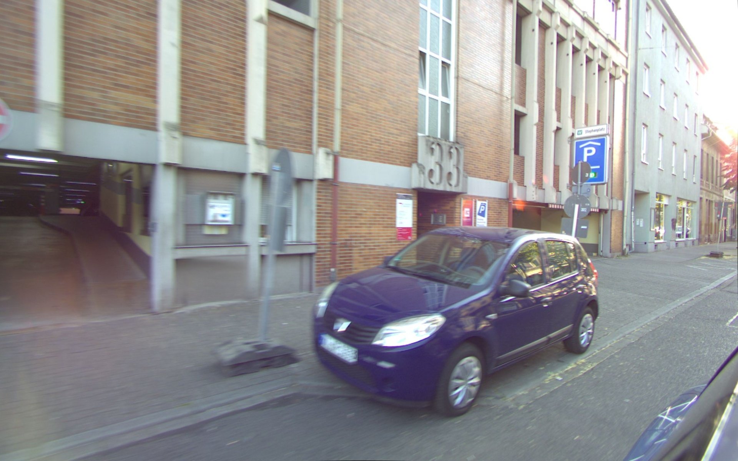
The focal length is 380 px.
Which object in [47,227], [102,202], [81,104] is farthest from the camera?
[102,202]

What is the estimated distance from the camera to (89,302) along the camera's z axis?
575cm

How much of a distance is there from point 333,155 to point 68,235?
850cm

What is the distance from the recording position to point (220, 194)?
5979mm

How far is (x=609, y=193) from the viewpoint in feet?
56.4

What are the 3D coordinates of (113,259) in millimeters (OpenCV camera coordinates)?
(-5245, 669, 7998)

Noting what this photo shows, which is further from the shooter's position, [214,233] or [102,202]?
[102,202]

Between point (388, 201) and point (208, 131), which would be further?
point (388, 201)

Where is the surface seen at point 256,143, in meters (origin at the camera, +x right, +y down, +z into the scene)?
(-1.70, -1.26, 6.08)

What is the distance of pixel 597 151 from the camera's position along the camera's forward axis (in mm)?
13187

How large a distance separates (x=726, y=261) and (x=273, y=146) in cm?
2141

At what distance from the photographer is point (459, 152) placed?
31.1 feet

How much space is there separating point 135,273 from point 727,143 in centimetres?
4668

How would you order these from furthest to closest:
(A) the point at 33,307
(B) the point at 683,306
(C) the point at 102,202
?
1. (C) the point at 102,202
2. (B) the point at 683,306
3. (A) the point at 33,307

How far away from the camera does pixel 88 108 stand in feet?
16.4

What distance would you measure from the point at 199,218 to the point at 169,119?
148 centimetres

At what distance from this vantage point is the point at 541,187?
12.9m

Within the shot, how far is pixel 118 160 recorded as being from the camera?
5.24m

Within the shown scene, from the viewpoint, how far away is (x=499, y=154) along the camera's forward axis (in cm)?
1104

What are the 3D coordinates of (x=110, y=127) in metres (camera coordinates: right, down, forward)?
(-3.37, -1.26, 5.07)

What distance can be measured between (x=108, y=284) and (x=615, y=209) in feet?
63.0

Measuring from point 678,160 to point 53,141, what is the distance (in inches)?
1229

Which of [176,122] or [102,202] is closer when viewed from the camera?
[176,122]
